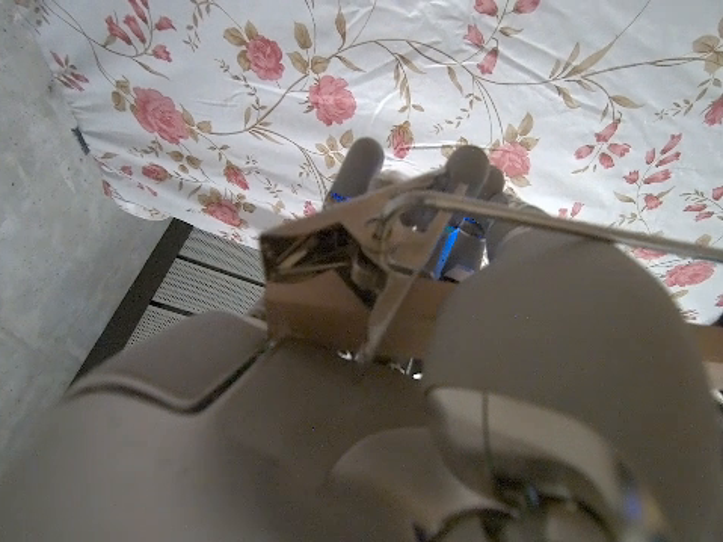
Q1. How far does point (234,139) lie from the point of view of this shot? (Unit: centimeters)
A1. It's roughly 53.5 cm from the lens.

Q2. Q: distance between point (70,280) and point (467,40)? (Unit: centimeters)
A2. That's roughly 110.4 cm.

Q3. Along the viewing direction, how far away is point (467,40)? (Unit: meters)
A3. About 0.351 m from the camera.

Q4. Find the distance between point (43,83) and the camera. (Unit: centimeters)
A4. 70.7 cm from the camera.

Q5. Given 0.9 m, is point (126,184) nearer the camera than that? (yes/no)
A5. Yes.

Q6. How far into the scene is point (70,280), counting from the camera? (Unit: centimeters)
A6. Approximately 97.2 cm.

